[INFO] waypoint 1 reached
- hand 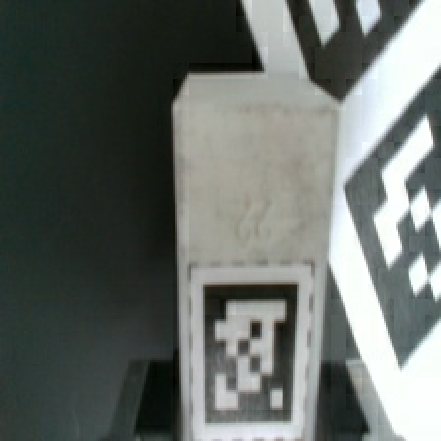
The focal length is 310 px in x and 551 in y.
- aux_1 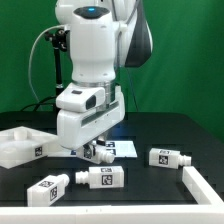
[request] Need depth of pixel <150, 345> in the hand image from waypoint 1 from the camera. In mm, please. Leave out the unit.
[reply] 102
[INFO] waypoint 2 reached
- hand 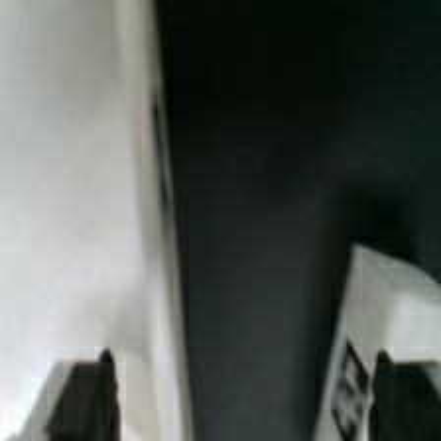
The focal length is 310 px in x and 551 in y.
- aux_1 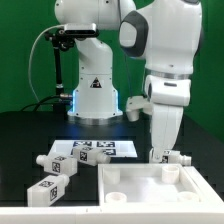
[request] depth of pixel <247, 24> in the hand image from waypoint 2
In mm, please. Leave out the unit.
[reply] 117
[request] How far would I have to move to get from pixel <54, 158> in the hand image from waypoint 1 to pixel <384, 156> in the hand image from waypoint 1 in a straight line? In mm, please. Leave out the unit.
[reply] 103
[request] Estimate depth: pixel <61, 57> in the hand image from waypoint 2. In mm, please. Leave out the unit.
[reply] 113
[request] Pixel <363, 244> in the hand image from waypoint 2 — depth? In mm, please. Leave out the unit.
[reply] 136
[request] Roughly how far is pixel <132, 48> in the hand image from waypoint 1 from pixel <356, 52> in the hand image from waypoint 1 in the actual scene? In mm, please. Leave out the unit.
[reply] 68
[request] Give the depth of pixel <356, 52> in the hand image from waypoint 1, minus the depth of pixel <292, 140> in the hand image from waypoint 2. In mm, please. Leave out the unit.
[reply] -29
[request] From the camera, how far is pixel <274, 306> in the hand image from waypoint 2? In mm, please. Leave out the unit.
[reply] 136
